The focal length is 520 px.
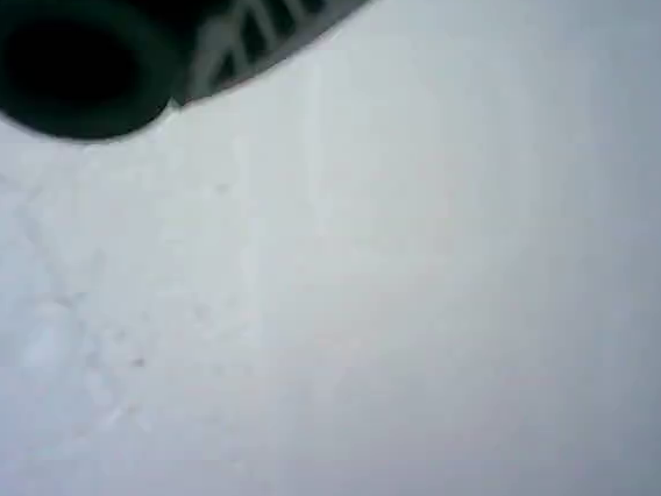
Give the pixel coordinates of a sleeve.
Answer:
(65, 69)

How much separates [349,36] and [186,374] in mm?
188

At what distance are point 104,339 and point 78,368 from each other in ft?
0.068

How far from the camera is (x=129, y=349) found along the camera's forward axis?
27.0 cm

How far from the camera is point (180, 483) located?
27.8 centimetres

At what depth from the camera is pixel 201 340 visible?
0.270 meters

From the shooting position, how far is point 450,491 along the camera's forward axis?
280 mm

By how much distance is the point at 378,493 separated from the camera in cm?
28.0

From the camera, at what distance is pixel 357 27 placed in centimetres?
25.4

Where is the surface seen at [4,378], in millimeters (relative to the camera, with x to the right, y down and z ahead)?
(-169, 68, 271)

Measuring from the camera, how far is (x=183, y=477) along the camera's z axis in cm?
27.8

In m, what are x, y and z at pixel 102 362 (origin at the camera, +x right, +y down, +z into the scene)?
(-0.118, 0.059, 0.271)

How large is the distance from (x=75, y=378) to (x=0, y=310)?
51 mm

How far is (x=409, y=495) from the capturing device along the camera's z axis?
0.280 metres

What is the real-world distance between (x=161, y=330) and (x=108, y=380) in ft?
0.126
